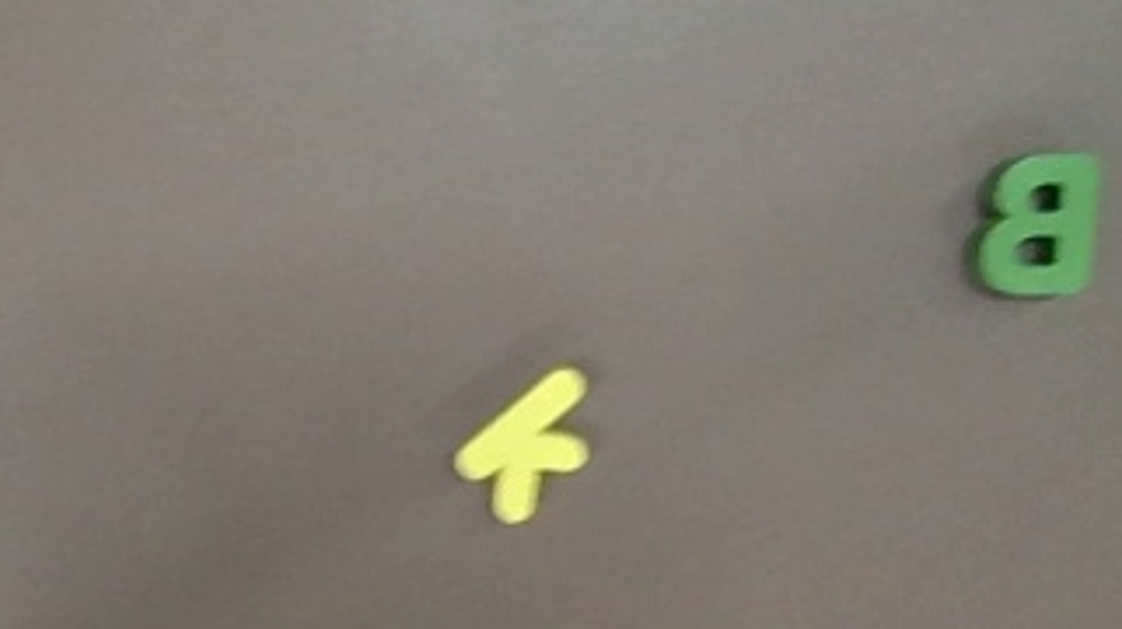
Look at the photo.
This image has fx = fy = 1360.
Check whether the width of the small green letter at (1036, 242) is under 5cm.
yes
Give me the range from the camera to the small green letter at (1036, 242). Round it.
30cm
